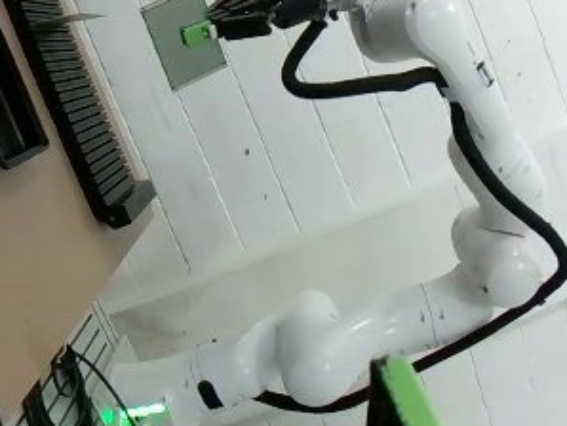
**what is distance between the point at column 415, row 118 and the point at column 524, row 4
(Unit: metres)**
0.53 metres.

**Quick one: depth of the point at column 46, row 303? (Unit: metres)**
0.71 metres.

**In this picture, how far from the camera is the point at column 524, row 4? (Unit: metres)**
2.09 metres.

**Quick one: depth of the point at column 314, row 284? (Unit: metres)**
2.21 metres.

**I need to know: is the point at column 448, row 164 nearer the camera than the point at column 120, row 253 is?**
No.

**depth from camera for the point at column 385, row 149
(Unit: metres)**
2.16 metres.

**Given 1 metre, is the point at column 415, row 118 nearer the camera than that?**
No.

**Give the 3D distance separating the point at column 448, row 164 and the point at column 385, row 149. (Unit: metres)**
0.21 metres.

